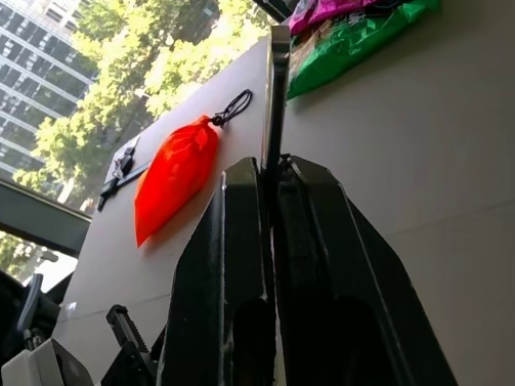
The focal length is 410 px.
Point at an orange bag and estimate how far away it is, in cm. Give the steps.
Position in the image: (178, 171)
Opposite edges: (160, 147), (208, 177)
Span in the image = √((208 - 160)² + (177 - 147)²) = 57 px
True span ≈ 8.2 cm
Depth = focal length · true span / span in the image = 410 · 8.2 / 57 = 59.0 cm
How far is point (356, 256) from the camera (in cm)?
6.3
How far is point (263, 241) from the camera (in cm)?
6.5
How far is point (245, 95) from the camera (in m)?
0.61
